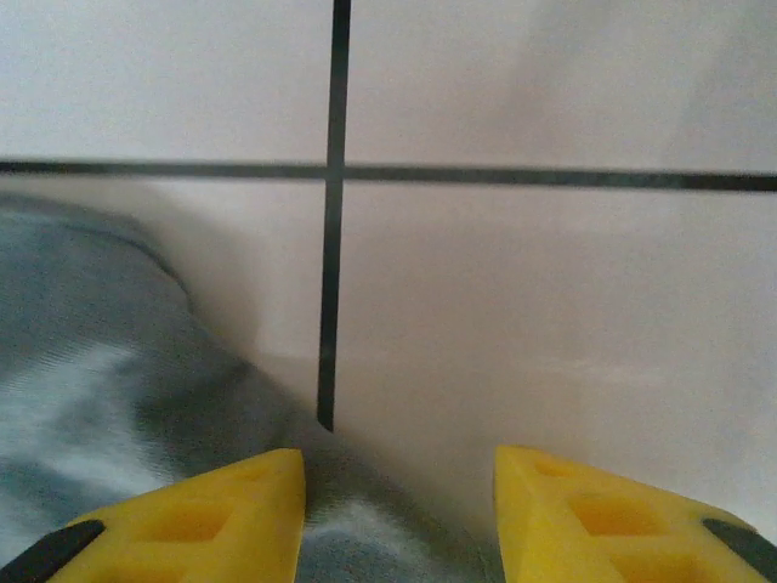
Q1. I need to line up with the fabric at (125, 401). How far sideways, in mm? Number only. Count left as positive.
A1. +54

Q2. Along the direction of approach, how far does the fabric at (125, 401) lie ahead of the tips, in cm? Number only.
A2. 0.7

